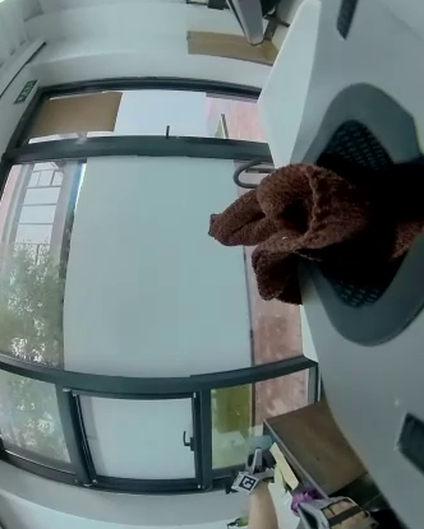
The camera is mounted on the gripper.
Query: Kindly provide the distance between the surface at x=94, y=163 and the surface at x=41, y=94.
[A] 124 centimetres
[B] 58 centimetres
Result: [A]
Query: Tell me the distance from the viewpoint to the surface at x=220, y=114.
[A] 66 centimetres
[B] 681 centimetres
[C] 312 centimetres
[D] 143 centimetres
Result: [D]
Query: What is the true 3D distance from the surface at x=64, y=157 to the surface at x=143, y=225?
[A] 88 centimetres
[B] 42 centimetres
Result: [A]
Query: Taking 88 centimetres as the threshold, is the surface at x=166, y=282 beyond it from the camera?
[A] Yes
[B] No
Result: [A]
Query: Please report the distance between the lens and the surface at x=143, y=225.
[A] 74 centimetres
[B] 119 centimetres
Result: [B]
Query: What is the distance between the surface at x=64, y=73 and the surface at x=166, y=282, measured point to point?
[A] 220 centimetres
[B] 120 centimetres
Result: [A]
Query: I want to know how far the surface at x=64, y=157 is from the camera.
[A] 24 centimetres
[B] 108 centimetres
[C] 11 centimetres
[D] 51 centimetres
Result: [B]
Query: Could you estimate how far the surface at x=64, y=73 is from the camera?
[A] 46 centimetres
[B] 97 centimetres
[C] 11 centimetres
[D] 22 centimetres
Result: [B]
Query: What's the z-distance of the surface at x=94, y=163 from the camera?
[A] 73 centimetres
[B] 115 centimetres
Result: [B]
